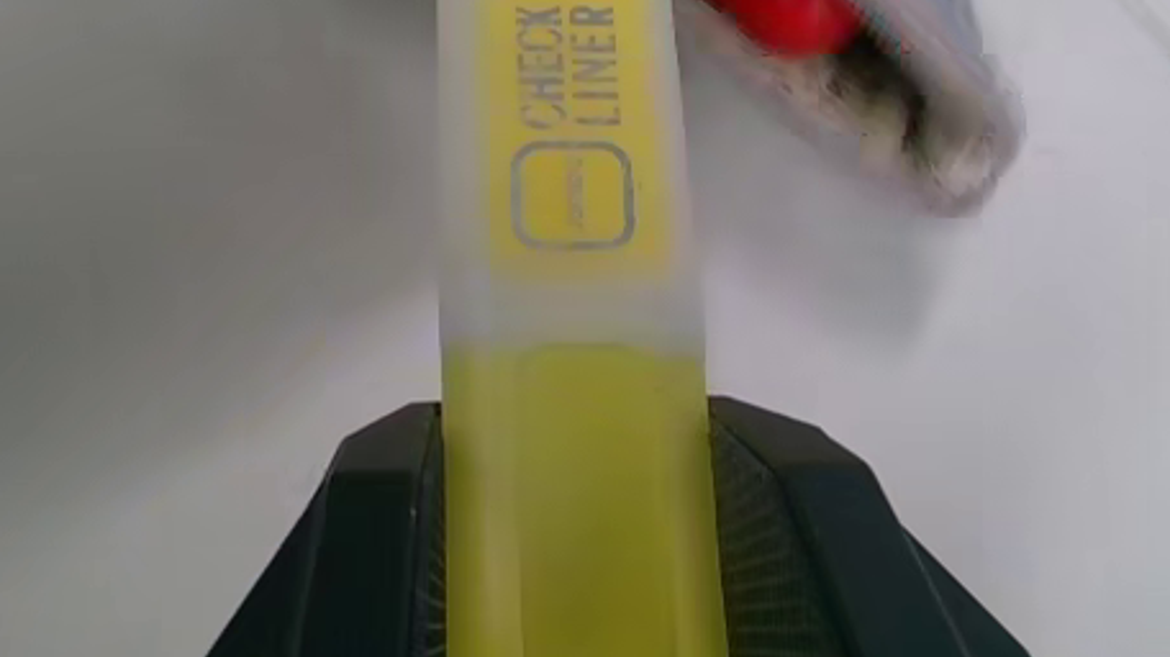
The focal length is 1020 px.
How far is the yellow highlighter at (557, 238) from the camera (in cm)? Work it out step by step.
Real size ≈ 2.3 cm
Edges: (444, 240), (687, 237)
Apparent size = sqrt((687 - 444)^2 + (240 - 237)^2) = 243 px
Depth = focal length * real size / apparent size = 1020 * 2.3 / 243 = 9.7 cm
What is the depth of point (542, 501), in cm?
8.7
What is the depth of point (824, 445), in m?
0.081
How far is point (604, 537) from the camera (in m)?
0.086
